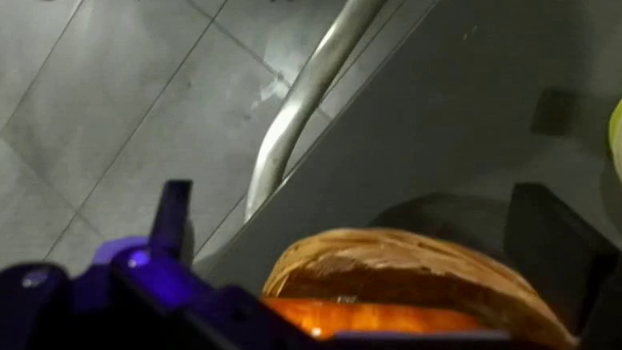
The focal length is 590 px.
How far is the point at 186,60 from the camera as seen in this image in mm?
1303

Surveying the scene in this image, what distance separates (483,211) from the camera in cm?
33.5

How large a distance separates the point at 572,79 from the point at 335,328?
0.568ft

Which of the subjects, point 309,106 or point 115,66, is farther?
point 115,66

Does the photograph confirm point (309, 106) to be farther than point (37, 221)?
No

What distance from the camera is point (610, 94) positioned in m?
0.308

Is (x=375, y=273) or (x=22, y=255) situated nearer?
(x=375, y=273)

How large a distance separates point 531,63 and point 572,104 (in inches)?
1.13

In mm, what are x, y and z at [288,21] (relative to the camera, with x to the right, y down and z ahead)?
(-48, -326, 1230)

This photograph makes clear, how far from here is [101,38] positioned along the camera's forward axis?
134.7 cm

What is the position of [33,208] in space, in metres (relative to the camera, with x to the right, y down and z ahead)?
(-0.729, 0.090, 1.481)

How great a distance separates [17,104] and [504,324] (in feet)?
4.742

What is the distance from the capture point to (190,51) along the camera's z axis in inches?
51.06

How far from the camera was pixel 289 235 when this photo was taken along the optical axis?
37.0cm

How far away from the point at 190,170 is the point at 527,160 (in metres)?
1.094

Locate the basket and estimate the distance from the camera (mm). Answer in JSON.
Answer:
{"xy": [388, 247], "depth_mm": 287}

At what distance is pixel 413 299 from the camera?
0.997ft

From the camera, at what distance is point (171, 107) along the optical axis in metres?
1.331
